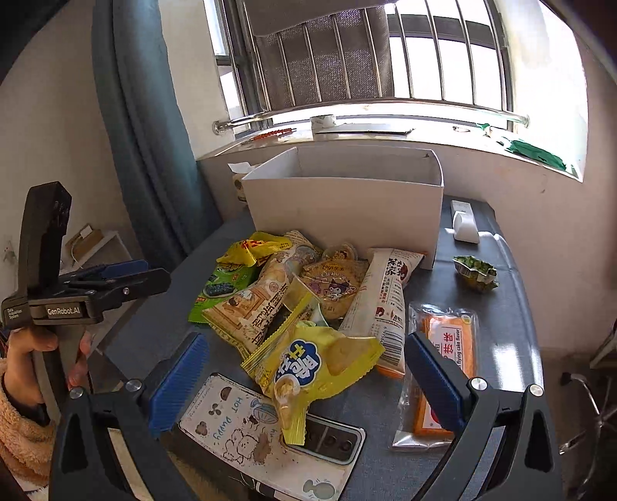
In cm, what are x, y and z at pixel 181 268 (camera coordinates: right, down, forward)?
(-22.8, 0.2, 40.0)

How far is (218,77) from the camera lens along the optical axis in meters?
0.734

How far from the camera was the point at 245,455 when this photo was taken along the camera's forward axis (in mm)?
147

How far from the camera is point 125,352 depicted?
25.6 centimetres

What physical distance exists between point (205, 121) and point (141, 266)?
0.798 metres

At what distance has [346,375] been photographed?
15.1 cm

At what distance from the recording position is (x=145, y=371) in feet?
0.756

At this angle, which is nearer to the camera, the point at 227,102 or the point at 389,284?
the point at 389,284

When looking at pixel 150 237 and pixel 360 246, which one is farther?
pixel 150 237

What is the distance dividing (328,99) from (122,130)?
2.606 feet

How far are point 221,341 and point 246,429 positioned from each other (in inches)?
4.60

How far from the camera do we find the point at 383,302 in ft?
0.678

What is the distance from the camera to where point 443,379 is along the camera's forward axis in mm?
68

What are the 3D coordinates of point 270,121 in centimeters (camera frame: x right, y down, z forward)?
(-17.5, -76.7, 108.2)

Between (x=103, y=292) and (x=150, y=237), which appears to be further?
(x=150, y=237)

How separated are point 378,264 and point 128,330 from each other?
37.4cm

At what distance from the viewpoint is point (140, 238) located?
34.03 inches

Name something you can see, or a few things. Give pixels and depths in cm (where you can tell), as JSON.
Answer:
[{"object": "long white pack", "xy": [386, 301], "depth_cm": 20.7}, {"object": "orange cake pack", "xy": [444, 347]}, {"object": "phone", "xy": [251, 428], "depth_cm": 16.7}, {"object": "yellow chip bag", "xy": [316, 366], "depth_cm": 15.1}, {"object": "white remote", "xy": [465, 222], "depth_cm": 31.7}, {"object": "small green packet", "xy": [476, 272], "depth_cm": 22.7}]
